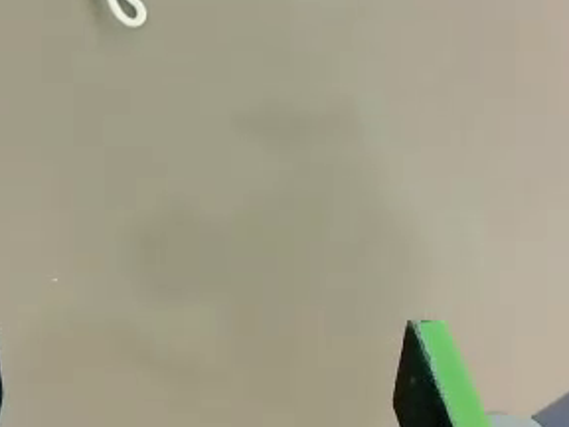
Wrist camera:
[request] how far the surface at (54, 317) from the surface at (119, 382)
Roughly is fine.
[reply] 64 mm
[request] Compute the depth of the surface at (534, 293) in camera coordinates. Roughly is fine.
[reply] 588 mm
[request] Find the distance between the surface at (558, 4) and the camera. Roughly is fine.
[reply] 528 mm
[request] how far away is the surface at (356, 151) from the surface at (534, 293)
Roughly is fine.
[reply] 228 mm
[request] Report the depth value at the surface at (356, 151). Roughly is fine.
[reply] 478 mm
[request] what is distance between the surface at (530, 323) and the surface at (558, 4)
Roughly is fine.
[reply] 266 mm
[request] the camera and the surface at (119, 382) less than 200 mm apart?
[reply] nope
